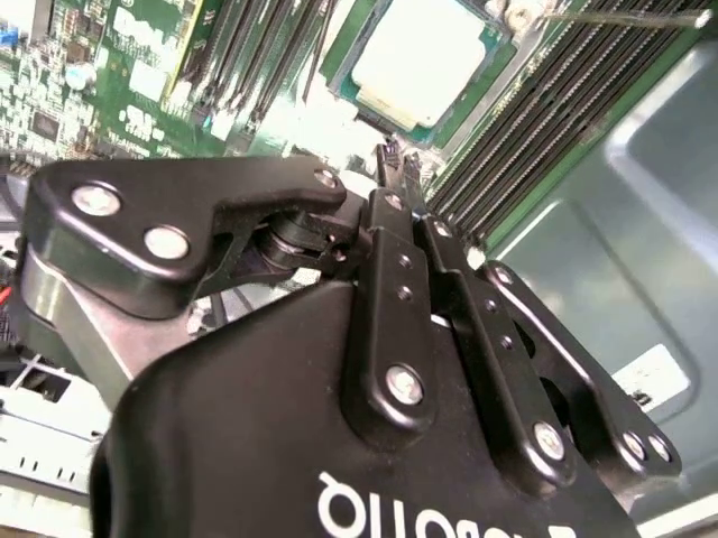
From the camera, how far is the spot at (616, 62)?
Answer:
I'd estimate 180mm.
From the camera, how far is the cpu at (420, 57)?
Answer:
I'd estimate 176mm.
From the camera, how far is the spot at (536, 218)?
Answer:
I'd estimate 220mm.
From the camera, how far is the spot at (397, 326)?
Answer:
I'd estimate 79mm.
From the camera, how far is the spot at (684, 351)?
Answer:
I'd estimate 129mm.
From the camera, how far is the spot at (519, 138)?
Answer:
I'd estimate 200mm.
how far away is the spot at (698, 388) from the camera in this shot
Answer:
122mm, roughly.
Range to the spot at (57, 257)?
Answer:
Its depth is about 69mm.
